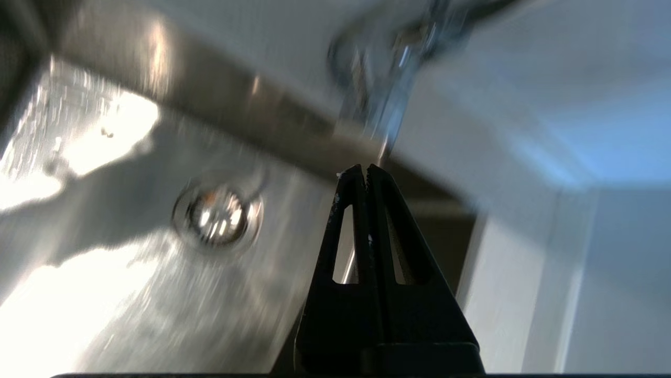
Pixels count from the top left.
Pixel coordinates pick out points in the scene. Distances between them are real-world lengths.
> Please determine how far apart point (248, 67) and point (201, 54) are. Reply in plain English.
The distance of point (248, 67) from point (201, 54) is about 3.8 centimetres.
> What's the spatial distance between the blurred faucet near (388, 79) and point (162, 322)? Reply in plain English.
The distance of the blurred faucet near (388, 79) from point (162, 322) is about 41.1 centimetres.
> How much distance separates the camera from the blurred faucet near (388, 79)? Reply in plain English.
From the lens, the blurred faucet near (388, 79) is about 22.7 centimetres away.
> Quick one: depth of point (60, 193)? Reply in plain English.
In camera coordinates, point (60, 193) has a depth of 37.7 centimetres.
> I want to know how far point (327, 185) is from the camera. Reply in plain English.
The distance between the lens and point (327, 185) is 56.0 centimetres.
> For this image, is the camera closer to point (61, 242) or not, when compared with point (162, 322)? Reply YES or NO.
YES.
